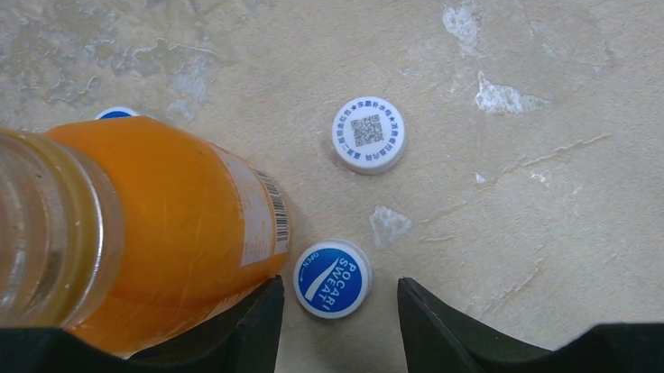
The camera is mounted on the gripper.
**How much is the width of the blue cap? No need to be exact.**
29 mm

**Please tell me the depth of the squat orange bottle as seen from the camera. No need to be exact.**
87 mm

**What depth does the camera see the blue cap at? No need to be exact.**
150 mm

